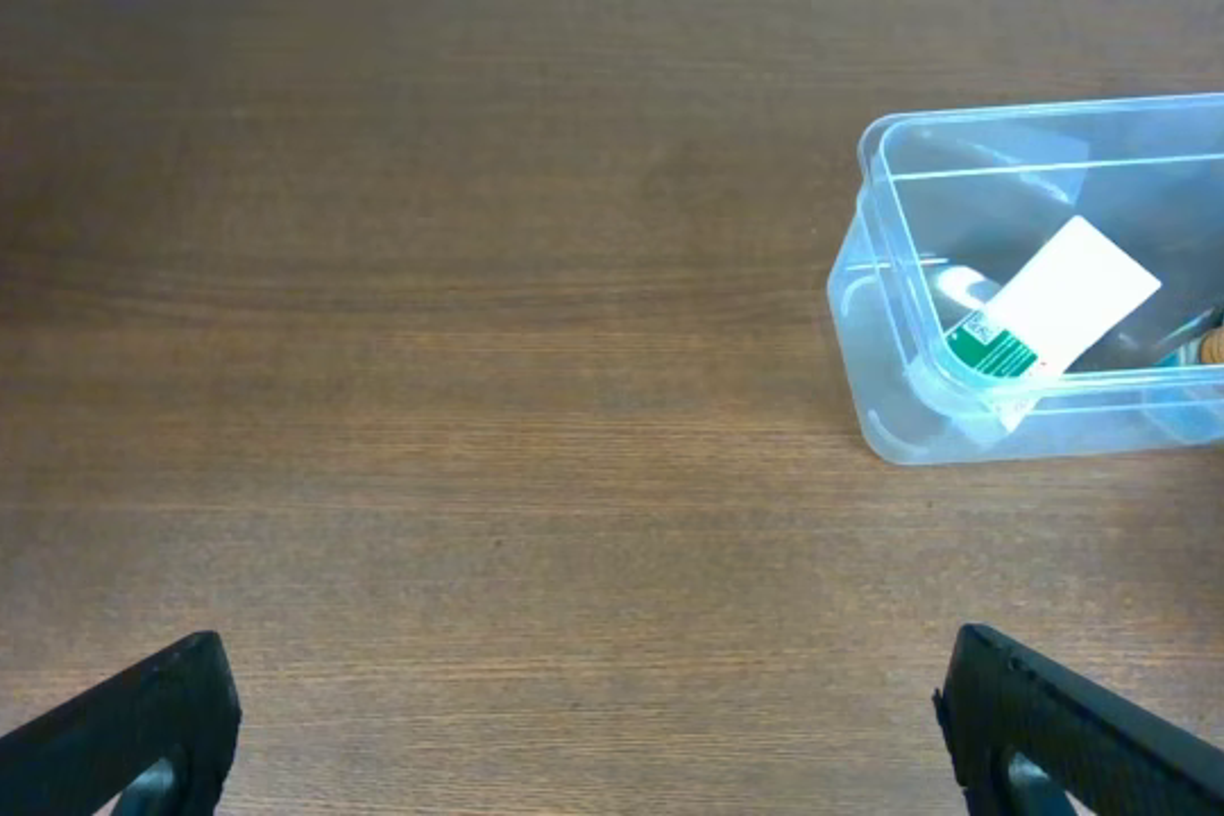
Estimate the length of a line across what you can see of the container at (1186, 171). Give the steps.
True size: about 15.3 cm
Edges: (1067, 105), (1089, 451)
Size in the image = sqrt((1089 - 1067)^2 + (451 - 105)^2) = 347 px
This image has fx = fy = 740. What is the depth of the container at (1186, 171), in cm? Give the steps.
Distance = focal length * true size / size in the image = 740 * 15.3 / 347 = 32.6 cm
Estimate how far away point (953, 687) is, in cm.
9.4
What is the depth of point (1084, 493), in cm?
34.0
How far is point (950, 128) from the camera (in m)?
0.311
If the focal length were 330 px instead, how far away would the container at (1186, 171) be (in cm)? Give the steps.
Distance = focal length * true size / size in the image = 330 * 15.3 / 347 = 14.6 cm
